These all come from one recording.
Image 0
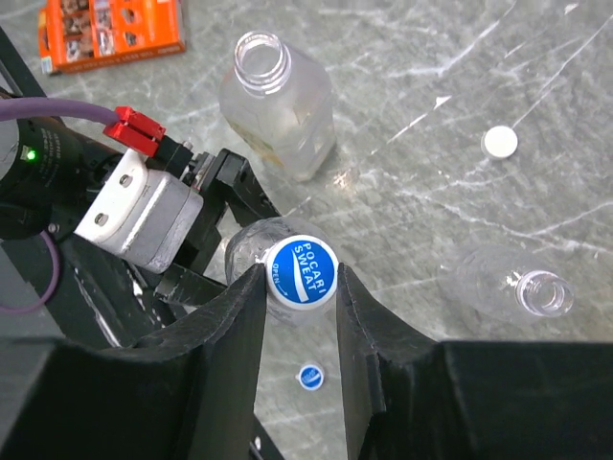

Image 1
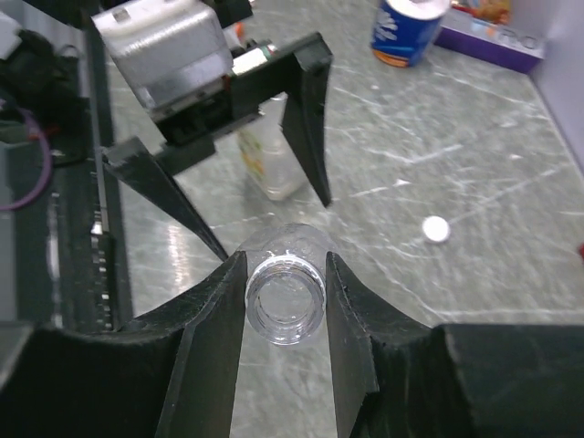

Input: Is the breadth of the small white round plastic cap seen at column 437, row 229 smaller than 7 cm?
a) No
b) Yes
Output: b
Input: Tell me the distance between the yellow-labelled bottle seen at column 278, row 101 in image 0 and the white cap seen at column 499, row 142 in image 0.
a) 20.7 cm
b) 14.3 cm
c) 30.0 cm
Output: c
